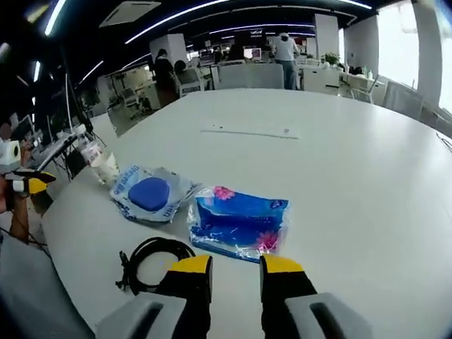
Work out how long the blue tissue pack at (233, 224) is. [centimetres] Around 14.0 cm, longest side.
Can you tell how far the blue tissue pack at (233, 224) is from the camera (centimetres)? Roughly 22.9 cm from the viewpoint.
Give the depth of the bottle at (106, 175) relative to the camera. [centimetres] Roughly 31.5 cm from the viewpoint.
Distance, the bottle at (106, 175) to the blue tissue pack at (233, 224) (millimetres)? Looks like 313 mm.
